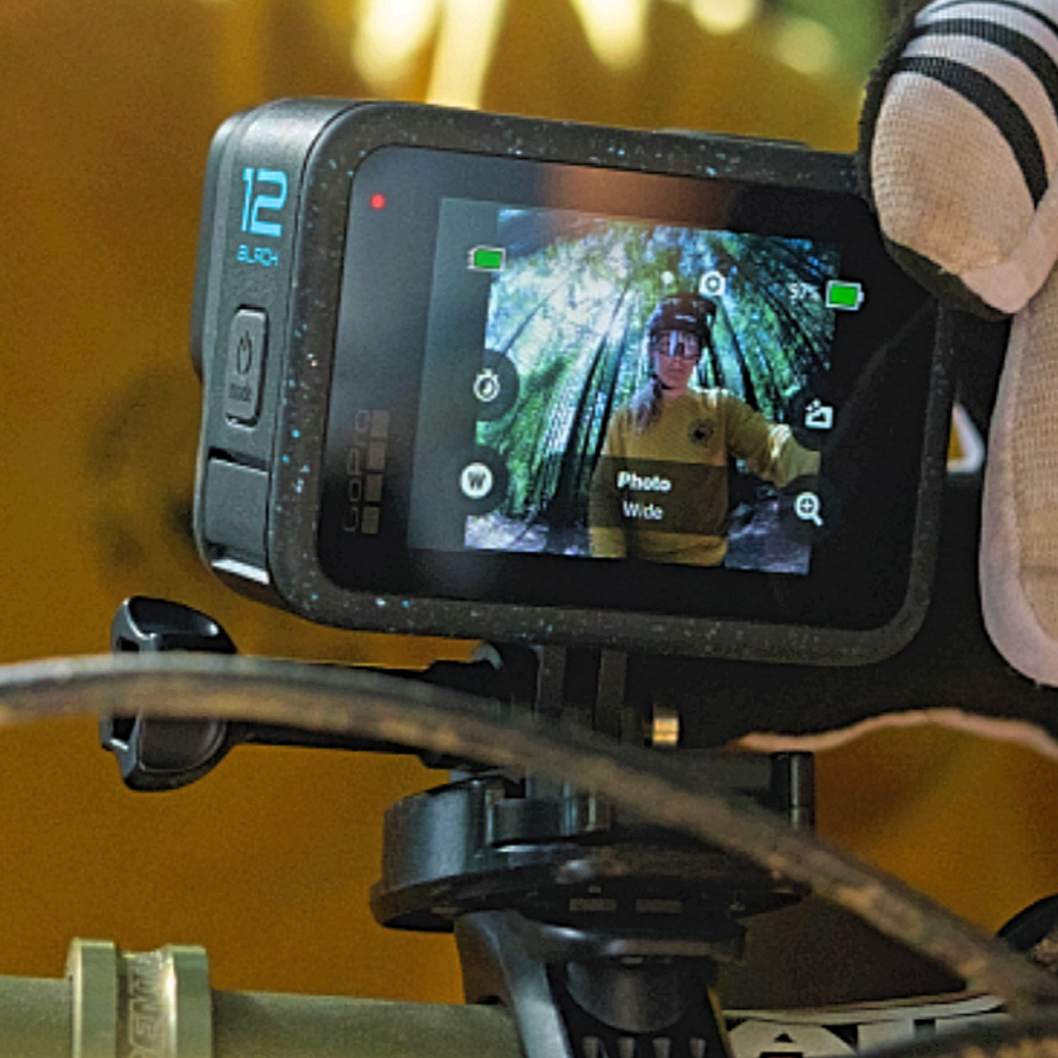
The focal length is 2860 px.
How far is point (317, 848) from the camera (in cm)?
37.4
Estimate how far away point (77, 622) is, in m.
0.373
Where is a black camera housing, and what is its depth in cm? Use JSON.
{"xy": [421, 318], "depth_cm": 28.2}
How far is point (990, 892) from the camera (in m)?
0.391
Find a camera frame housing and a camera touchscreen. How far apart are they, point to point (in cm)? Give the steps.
Camera frame housing: pixel (296, 365), depth ~ 27.6 cm
Camera touchscreen: pixel (608, 387), depth ~ 28.5 cm
Difference in the image plane ~ 3.0 cm
Depth difference = 28.5 - 27.6 = 0.9 cm
Total distance = sqrt(difference in the image plane**2 + depth difference**2) = sqrt(3.0**2 + 0.9**2) = 3.1 cm
